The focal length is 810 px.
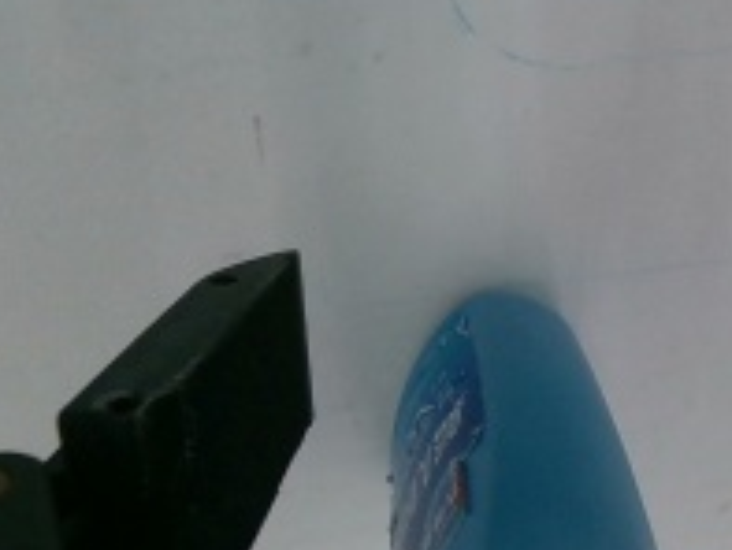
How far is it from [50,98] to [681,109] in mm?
197

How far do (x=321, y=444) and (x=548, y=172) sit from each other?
0.124m

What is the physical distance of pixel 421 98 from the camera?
256 mm

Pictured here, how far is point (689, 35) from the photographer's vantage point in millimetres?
243

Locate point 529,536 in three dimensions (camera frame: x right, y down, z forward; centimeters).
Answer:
(3.0, 4.8, 14.5)

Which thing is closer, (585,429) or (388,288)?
(585,429)

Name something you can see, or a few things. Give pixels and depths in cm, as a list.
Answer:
- bottle [533,518]: 15.1 cm

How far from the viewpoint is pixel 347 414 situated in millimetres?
291

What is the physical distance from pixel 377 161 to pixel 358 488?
4.69 inches

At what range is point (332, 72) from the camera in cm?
25.6

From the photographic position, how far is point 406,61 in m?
0.253

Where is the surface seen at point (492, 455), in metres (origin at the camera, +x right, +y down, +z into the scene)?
(0.028, 0.040, 0.176)

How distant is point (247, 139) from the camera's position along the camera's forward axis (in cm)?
26.4

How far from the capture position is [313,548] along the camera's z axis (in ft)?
1.008

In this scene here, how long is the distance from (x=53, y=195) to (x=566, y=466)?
0.613 feet

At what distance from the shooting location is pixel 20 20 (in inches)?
10.21

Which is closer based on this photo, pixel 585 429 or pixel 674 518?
pixel 585 429

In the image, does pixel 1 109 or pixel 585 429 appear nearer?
pixel 585 429
